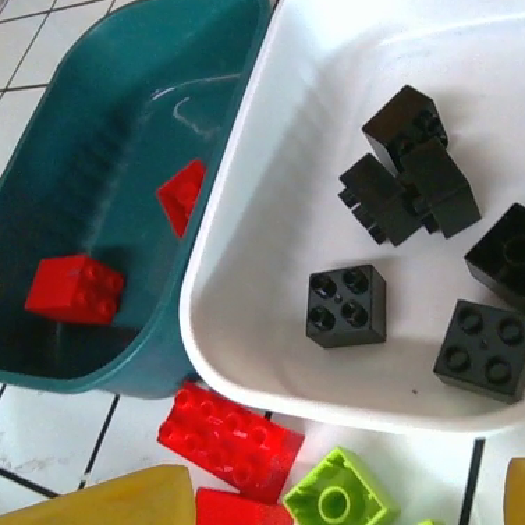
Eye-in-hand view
If a hook dragged the teal tray at (144, 95) horizontally until it lined up with the picture's centre, would it move right or left?
right

If this photo were printed on thin paper and viewed from the front, which side would the white container at (515, 38) be on, left or right?
right

